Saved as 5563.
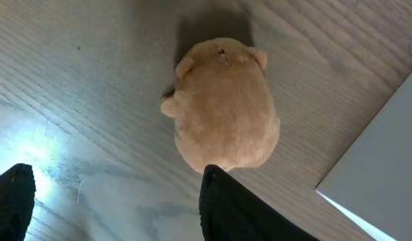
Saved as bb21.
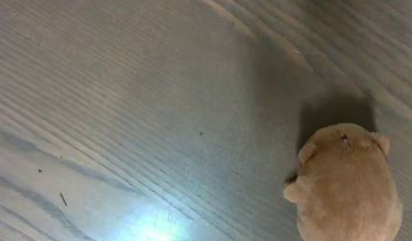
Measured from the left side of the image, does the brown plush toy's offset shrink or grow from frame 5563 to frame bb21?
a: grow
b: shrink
a
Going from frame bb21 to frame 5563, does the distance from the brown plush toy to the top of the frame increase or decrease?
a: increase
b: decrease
b
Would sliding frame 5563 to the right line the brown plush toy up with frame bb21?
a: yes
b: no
a
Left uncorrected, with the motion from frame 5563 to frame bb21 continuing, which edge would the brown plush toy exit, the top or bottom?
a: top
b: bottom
b
